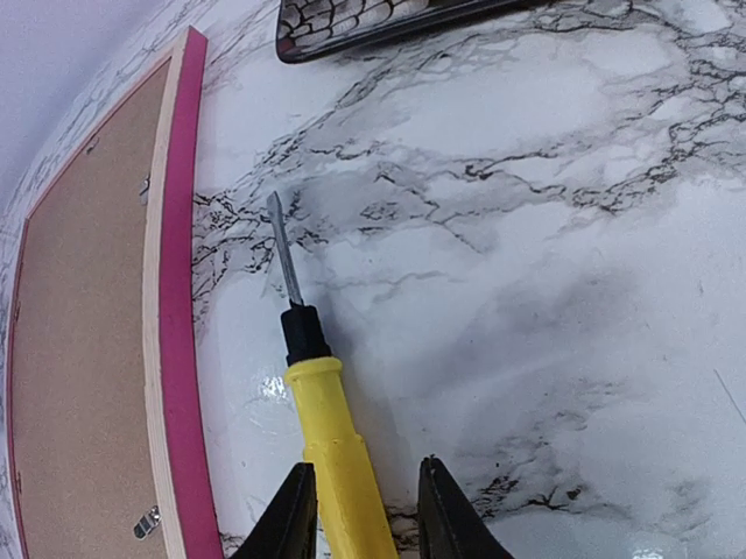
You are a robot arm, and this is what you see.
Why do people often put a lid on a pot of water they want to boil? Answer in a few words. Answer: To keep the heat in
Quick one: lateral offset from the jaws to the yellow screwdriver near (332, 444) (mm)? Number only. Positive means left. Answer: 10
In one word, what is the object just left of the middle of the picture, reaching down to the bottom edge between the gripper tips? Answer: Screwdriver
How far does the arm still need to advance before the fingertips are even with the yellow screwdriver near (332, 444) (mm)? Number only. Answer: 15
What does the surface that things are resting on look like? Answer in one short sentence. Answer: It is a white surface with dark grey marble-like veins.
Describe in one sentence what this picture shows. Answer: A yellow and black screwdriver lies on a white marble-patterned surface, with a brown panel with a pink edge on the left, part of a black mesh object at the top, and dark gripper tips at the bottom.
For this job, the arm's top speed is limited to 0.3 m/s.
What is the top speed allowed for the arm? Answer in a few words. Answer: 0.3 m/s
